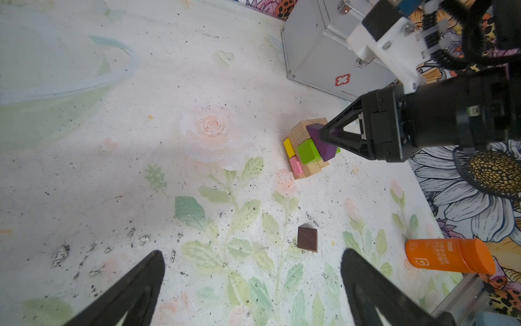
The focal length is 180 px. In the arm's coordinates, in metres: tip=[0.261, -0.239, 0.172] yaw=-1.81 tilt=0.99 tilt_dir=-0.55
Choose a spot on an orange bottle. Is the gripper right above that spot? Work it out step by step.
Orange bottle: at (447, 255)
Going straight down, the gripper lands at: (197, 258)
Error right in the picture ≈ 0.429 m
Error up in the picture ≈ -0.003 m
Picture right, in the arm's axes = (cos(yaw), sin(yaw)) = (cos(-1.81), sin(-1.81)) = (-0.237, -0.972)
Picture up, in the arm's axes = (-sin(yaw), cos(yaw)) = (0.972, -0.237)
Move = error right × picture right + error up × picture up = 0.429 × (-0.237, -0.972) + (-0.003) × (0.972, -0.237) = (-0.105, -0.416) m
Target = tip + move = (0.261, -0.239) + (-0.105, -0.416) = (0.156, -0.655) m
Distance to move = √((-0.105)² + (-0.416)²) = 0.429 m
Lined up (within 0.02 m)? 0.429 ≥ 0.02, so no
